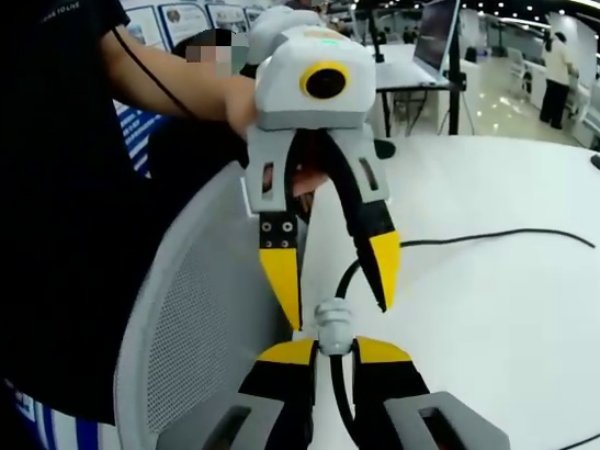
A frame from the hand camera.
At what distance from the camera does the gland at 334,324 appear in m?
Approx. 0.11 m
At what distance from the camera does the spot at pixel 279,361 appear in m?
Approx. 0.08 m
At what distance from the camera does the spot at pixel 216,249 appear in m?
Approx. 0.28 m
